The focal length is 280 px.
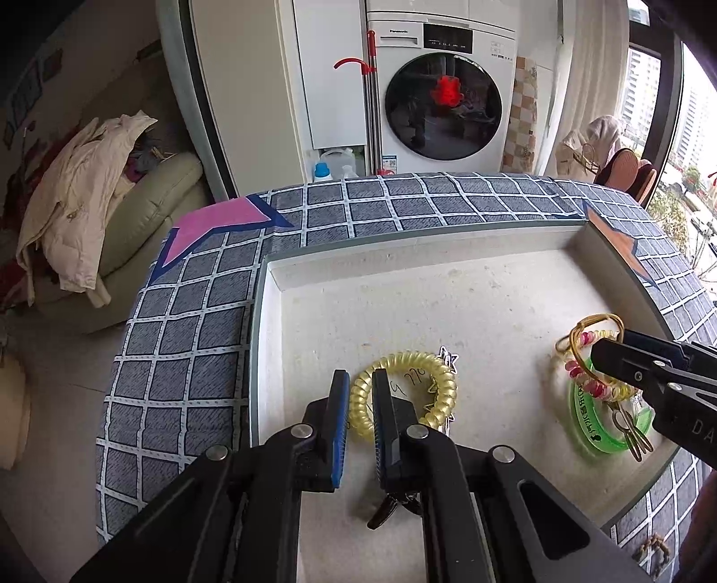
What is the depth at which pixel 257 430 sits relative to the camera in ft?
0.367

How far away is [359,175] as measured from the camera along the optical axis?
1.058 meters

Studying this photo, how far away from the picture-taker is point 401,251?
7.49 inches

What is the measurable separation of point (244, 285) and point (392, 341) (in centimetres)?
12.8

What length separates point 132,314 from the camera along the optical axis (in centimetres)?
20.0

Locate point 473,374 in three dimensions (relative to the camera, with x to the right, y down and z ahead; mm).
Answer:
(66, 40, 150)

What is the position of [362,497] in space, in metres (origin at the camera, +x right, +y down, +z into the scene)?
(0.000, 0.094, 0.114)

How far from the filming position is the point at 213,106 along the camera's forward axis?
0.597 m

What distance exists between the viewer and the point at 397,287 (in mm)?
194

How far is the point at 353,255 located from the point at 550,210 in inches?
9.97

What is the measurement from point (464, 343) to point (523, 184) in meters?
0.260

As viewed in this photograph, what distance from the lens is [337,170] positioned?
3.444 feet

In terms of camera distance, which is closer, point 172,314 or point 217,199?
point 172,314

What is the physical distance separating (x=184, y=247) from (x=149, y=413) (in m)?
0.184

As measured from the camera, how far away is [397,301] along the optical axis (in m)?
0.186

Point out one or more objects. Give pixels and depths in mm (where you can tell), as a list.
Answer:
- dark hair clip (391,505): 99 mm
- yellow spiral hair tie (403,386)
- pink star (211,224): 276 mm
- yellow bauble (574,348): 137 mm
- shallow white tray (448,286): 191 mm
- coat (85,201)

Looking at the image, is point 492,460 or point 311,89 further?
point 311,89

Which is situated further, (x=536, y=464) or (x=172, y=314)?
(x=172, y=314)
